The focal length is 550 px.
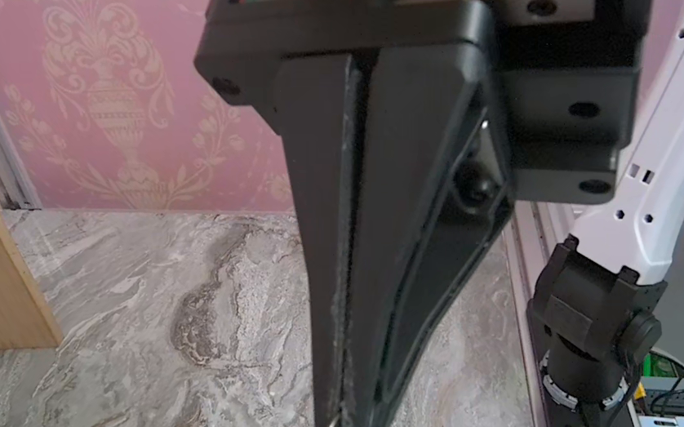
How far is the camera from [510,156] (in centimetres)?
14.6

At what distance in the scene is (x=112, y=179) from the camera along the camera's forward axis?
842 millimetres

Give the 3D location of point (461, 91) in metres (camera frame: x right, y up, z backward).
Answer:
(0.023, 0.022, -0.108)

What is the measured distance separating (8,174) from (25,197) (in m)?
0.043

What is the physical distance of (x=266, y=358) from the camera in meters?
0.560

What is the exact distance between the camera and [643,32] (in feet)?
0.376

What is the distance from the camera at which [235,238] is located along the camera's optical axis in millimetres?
721

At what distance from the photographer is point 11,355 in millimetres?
585

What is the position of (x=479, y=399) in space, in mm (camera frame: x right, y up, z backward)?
(128, -164, -504)

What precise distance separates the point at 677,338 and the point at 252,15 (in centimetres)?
56.3

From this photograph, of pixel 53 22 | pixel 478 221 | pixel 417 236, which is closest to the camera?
pixel 417 236

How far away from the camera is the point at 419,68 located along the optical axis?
0.112m

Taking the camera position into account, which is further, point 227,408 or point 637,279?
point 227,408

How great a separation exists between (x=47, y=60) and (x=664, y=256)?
74.5cm

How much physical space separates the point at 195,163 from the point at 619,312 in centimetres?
60.1

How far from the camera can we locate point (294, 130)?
0.400ft

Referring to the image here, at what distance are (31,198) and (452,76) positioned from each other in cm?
90.7

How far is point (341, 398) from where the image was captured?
0.113 metres

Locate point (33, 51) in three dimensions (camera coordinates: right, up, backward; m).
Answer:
(-0.407, 0.197, -0.737)

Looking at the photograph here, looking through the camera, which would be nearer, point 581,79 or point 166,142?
point 581,79

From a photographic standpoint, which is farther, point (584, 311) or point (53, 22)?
point (53, 22)

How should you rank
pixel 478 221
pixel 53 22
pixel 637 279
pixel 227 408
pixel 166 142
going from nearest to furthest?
1. pixel 478 221
2. pixel 637 279
3. pixel 227 408
4. pixel 53 22
5. pixel 166 142

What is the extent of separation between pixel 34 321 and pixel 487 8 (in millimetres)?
591
